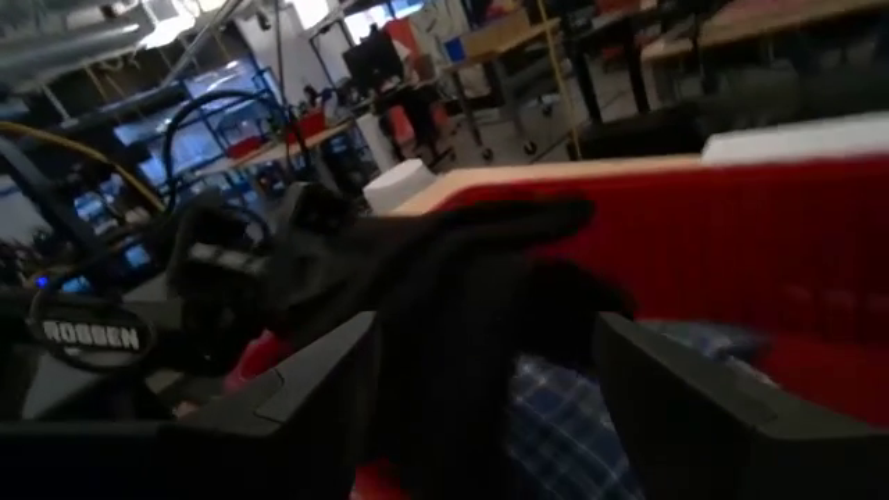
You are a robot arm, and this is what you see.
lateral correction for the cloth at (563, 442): right
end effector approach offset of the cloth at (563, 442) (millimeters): 146
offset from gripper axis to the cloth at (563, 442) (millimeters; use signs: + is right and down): 66, 170
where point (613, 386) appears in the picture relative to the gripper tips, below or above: below
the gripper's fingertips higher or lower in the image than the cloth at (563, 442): higher
